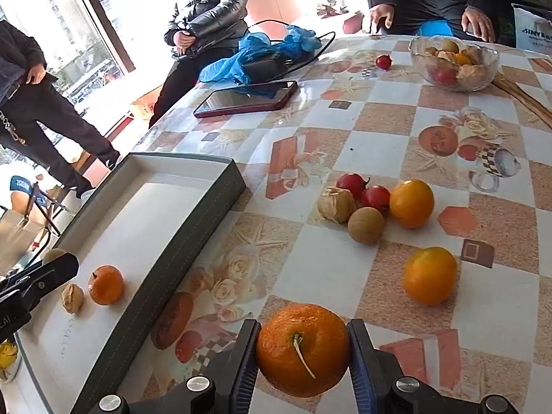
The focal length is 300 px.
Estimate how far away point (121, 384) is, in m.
0.20
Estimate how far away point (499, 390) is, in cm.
13.8
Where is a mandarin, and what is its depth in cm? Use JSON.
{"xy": [303, 349], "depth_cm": 9.8}
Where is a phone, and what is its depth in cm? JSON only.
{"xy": [247, 98], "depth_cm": 39.6}
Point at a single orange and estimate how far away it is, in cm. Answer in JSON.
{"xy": [429, 275], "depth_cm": 16.3}
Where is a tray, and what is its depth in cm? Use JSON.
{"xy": [184, 230], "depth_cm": 23.1}
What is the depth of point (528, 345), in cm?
14.5
